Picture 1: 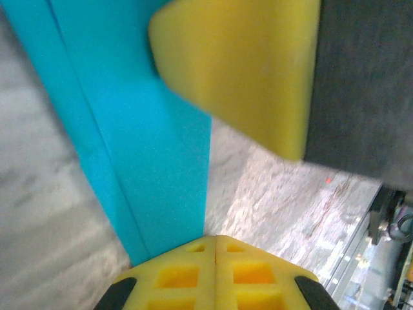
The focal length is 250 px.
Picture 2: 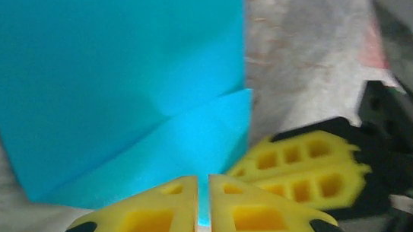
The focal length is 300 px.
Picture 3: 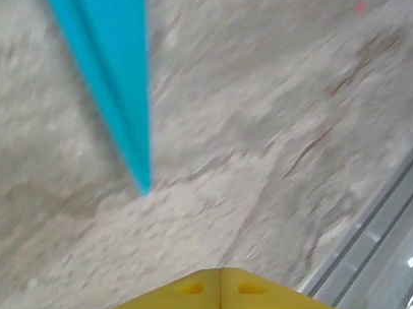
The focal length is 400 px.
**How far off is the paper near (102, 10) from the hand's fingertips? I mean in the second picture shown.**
0.062 metres

